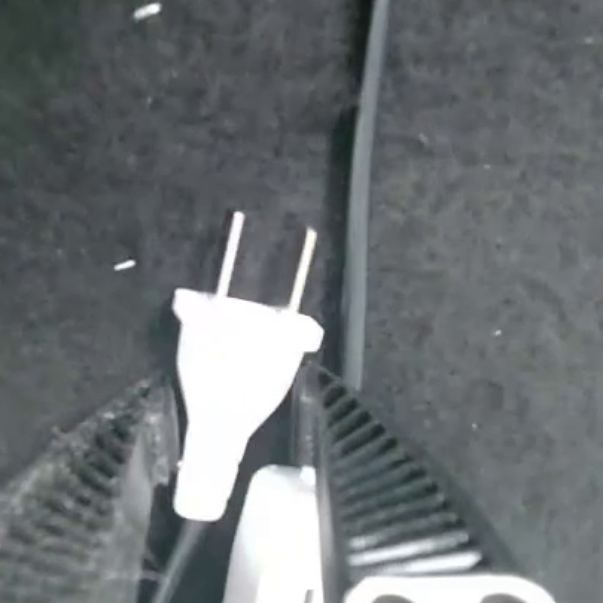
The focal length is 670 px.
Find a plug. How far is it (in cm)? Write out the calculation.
Location: (240, 352)
Edges: (177, 366), (298, 366)
Size in the image = 298 - 177 = 121 px
True size: about 2.0 cm
Distance from the camera = focal length * true size / size in the image = 670 * 2.0 / 121 = 11.1 cm
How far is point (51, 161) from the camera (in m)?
0.105
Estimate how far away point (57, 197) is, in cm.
10.7
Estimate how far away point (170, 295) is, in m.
0.114
